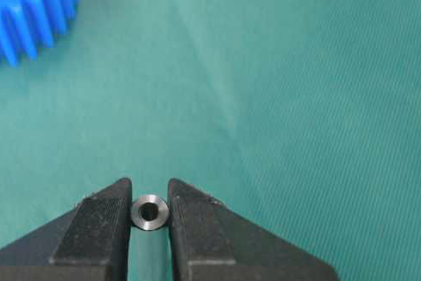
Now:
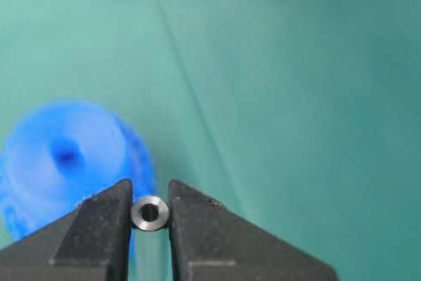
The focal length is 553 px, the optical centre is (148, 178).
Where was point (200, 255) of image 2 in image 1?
on the gripper
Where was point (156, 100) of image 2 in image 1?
out of view
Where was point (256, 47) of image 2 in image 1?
out of view
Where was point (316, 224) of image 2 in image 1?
[259, 19]
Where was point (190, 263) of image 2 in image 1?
on the gripper
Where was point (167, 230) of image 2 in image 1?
moved
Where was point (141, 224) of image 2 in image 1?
moved
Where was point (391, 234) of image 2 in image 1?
[341, 24]
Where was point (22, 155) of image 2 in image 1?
out of view
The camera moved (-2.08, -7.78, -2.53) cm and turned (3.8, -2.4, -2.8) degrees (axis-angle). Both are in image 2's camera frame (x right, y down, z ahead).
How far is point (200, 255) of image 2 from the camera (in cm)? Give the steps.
In image 1: it moves with the camera, so can't triangulate
Depth ≈ 10.3 cm
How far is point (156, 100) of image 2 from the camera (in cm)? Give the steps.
In image 1: out of view, so can't triangulate
Depth ≈ 33.0 cm
